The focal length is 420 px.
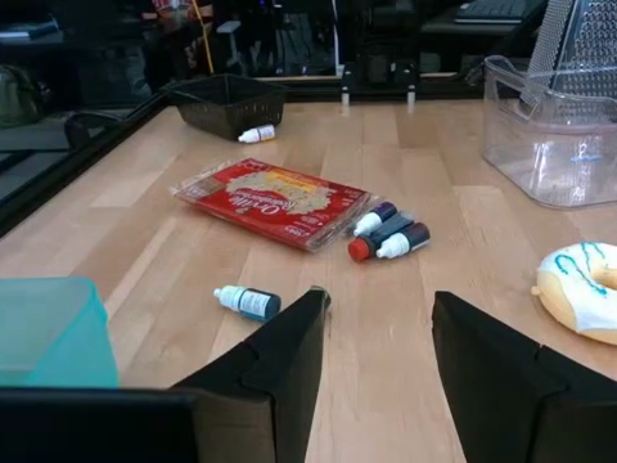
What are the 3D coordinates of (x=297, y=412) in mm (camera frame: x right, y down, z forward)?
(-2, 32, 73)

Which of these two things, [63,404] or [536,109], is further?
[536,109]

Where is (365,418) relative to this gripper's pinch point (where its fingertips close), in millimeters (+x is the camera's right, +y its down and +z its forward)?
(13, 81, 112)

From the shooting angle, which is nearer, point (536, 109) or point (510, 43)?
point (536, 109)

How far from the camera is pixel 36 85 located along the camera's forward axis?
3581 mm

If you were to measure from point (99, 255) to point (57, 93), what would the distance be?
13.023 feet

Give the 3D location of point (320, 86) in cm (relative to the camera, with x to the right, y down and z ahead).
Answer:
(2.2, -24.9, 71.7)

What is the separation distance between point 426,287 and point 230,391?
26.5 cm

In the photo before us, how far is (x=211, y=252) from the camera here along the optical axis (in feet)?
1.186

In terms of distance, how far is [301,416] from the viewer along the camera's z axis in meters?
0.077

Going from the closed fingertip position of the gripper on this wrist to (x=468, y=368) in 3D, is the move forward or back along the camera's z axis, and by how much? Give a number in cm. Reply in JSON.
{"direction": "back", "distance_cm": 2.9}

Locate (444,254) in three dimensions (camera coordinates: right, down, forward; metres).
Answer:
(0.112, 0.018, 0.334)

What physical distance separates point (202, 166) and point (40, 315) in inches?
12.00

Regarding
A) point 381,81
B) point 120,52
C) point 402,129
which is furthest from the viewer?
point 120,52

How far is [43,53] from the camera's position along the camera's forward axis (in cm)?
193.2

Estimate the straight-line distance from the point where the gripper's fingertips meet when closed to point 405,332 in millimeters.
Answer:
173

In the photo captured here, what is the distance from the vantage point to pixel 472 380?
3.05 inches

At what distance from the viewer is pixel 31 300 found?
0.765ft

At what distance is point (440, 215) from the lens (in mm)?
383

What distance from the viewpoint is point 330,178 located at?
0.464 meters

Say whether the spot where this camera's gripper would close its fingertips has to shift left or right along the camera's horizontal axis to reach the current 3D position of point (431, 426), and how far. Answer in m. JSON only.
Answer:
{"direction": "right", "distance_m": 0.047}

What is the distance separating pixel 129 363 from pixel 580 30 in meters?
0.581

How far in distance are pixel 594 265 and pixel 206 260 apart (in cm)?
29.1

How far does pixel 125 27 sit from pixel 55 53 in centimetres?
32.8

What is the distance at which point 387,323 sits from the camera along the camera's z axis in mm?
277

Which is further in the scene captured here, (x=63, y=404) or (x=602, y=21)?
(x=602, y=21)

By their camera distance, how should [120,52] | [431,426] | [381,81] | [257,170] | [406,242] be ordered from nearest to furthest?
[431,426] < [406,242] < [257,170] < [381,81] < [120,52]
